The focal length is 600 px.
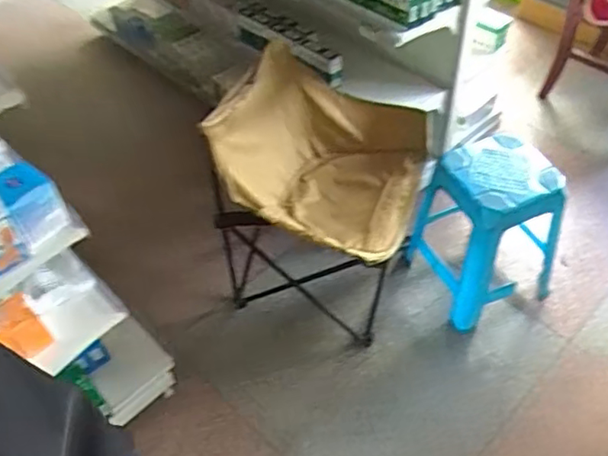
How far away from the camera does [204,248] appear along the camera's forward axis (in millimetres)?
1859

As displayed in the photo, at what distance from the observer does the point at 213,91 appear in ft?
6.788

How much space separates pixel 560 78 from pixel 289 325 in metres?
1.499

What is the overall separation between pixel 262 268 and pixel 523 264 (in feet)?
2.489

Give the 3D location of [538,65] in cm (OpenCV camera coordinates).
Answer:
(102.3, -70.6, 257.1)

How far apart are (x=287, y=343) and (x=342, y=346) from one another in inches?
5.82

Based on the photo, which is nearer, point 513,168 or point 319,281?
point 513,168

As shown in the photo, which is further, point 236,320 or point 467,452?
point 236,320

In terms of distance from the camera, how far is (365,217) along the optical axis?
5.035 feet

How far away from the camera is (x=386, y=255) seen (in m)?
1.343

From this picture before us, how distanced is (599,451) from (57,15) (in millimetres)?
2575

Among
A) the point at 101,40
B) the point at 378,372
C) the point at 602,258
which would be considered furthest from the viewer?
the point at 101,40

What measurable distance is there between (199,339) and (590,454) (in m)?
1.013

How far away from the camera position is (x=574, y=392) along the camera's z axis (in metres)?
1.486

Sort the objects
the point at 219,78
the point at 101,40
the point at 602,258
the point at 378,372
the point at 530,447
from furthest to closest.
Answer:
the point at 101,40
the point at 219,78
the point at 602,258
the point at 378,372
the point at 530,447

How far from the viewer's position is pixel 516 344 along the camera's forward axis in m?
1.601

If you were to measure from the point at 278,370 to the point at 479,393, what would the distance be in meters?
0.523

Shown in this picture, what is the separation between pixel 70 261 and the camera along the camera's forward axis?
1347 mm

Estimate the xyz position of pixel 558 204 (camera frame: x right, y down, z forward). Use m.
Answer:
(0.625, -0.057, 1.452)

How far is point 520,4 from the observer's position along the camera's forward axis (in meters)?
2.507

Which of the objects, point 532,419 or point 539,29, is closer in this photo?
point 532,419

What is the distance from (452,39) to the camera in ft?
5.426

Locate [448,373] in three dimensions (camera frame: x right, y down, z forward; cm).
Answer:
(37.9, 38.0, 155.4)
